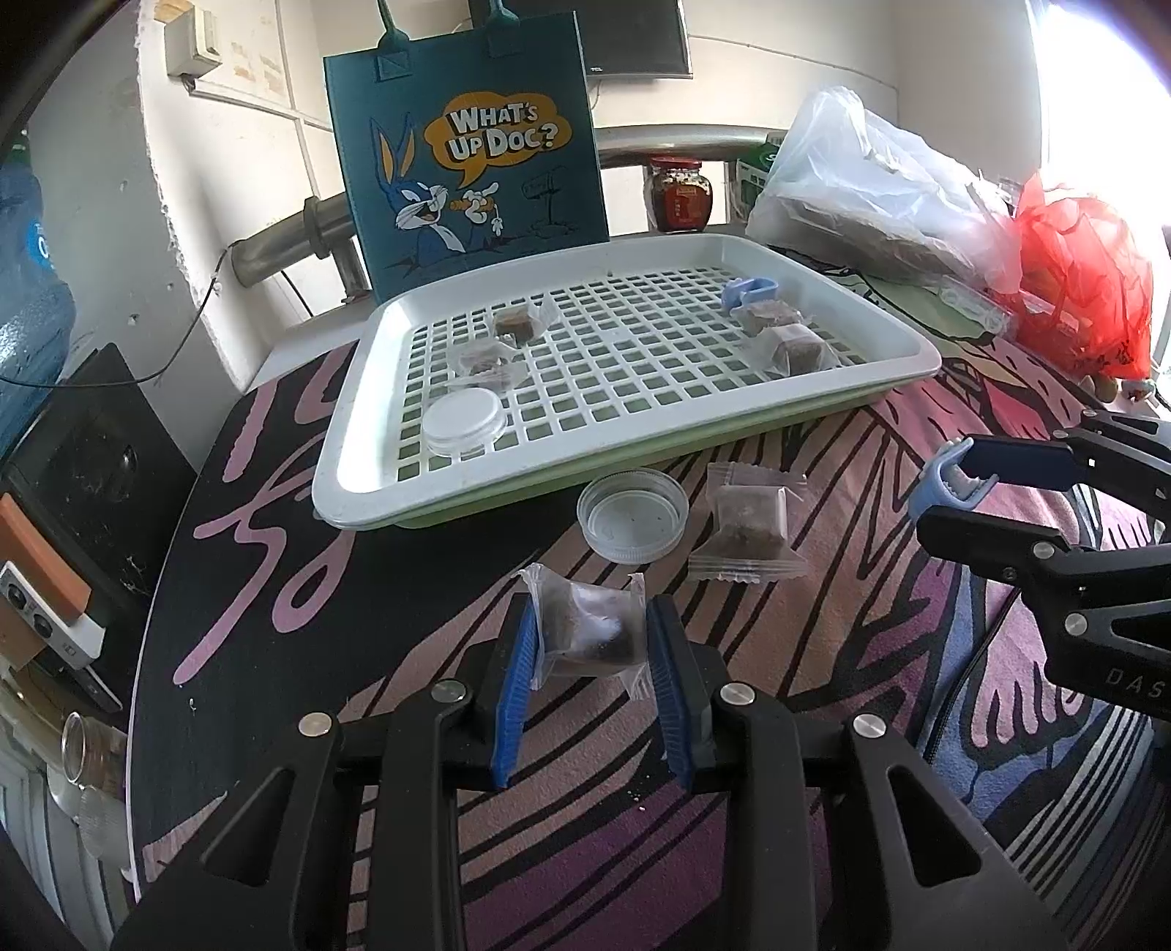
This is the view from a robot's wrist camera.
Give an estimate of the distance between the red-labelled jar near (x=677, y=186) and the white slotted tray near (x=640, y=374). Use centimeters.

around 39 centimetres

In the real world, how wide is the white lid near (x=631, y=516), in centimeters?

around 4 centimetres

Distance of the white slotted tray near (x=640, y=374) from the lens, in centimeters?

around 23 centimetres

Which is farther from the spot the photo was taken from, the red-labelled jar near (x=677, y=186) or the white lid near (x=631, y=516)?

the red-labelled jar

